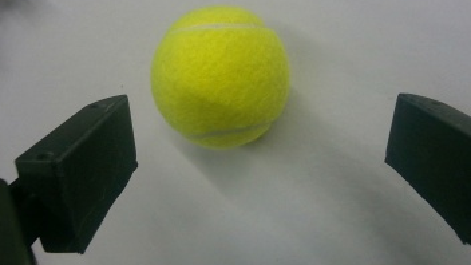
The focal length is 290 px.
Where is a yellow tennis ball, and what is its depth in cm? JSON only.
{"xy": [220, 75], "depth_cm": 10.9}
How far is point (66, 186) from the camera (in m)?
0.06
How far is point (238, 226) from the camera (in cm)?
13.9
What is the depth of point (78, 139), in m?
0.07
